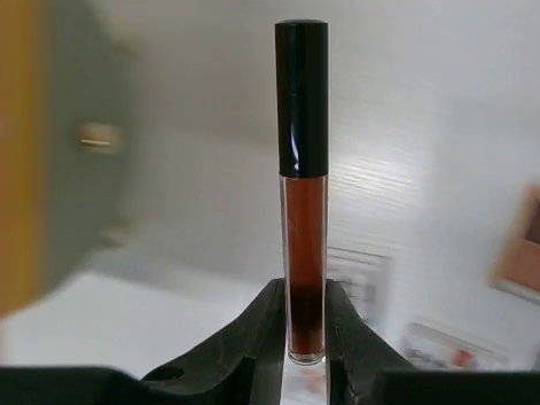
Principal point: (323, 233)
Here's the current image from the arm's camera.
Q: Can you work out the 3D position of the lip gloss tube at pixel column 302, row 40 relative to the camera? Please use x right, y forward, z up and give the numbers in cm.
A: (-0.5, 10.8, 4.6)
